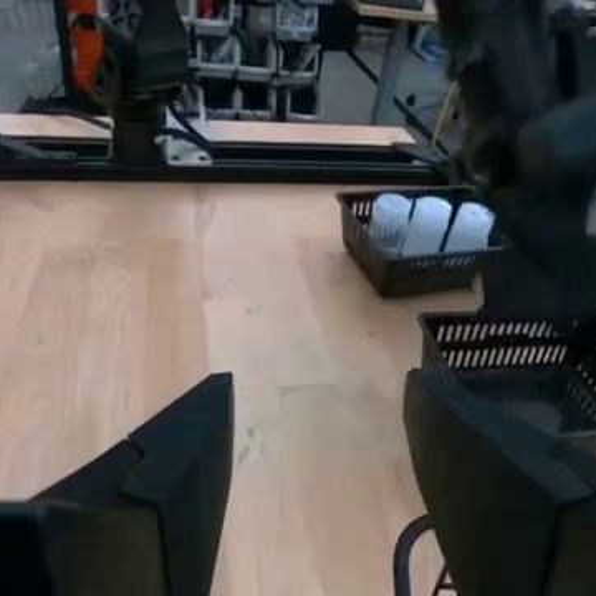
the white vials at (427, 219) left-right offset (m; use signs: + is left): -0.137
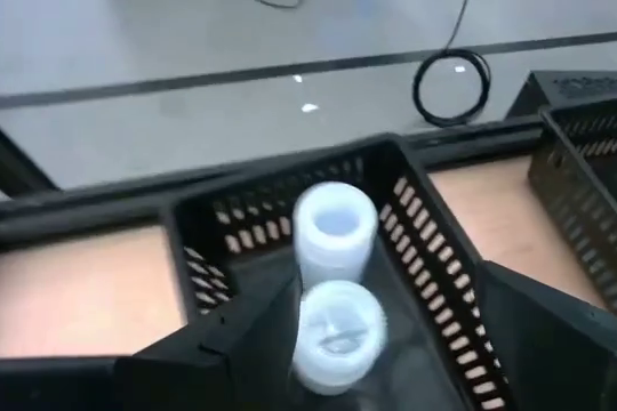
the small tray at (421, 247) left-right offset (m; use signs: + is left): -0.021
